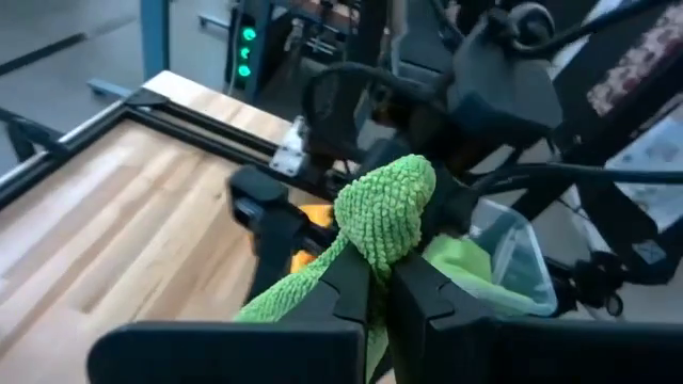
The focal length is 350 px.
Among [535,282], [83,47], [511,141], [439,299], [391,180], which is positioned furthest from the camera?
[83,47]

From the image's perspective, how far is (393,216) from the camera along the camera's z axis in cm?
9.0

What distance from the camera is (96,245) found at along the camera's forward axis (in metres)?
0.47

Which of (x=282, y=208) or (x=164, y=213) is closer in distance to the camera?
(x=282, y=208)

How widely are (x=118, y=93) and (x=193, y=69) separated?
1.486 ft

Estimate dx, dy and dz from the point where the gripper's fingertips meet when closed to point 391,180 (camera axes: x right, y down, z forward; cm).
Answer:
(0.3, -2.3, -1.4)

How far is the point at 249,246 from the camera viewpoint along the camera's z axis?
544 millimetres

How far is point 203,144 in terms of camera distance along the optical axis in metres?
0.65

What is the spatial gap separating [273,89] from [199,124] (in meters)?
1.57

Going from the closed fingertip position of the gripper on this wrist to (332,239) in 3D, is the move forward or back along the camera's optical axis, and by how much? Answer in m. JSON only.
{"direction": "forward", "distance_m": 0.101}

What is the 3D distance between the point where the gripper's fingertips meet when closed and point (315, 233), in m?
0.10

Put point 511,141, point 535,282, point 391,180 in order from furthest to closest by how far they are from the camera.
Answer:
point 535,282, point 511,141, point 391,180

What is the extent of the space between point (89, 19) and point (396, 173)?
3.03m

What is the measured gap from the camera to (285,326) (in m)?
0.04

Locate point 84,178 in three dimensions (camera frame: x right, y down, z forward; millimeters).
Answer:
(-401, -26, 529)

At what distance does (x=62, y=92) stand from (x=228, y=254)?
74.50 inches

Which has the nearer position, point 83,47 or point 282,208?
point 282,208

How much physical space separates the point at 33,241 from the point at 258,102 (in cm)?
167.9

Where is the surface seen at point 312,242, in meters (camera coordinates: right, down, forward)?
(-0.019, 0.029, 0.211)

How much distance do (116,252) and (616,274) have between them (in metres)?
0.85

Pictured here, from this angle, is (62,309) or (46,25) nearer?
(62,309)

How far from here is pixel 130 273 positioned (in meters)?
0.46

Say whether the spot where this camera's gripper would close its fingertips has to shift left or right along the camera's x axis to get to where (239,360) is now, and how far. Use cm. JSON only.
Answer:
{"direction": "left", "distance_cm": 2.1}

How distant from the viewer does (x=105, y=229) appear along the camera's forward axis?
487 millimetres

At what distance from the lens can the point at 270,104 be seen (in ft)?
6.68

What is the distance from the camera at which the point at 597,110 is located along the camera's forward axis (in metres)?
0.47

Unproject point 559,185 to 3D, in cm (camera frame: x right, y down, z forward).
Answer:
(33.7, -1.6, 53.5)
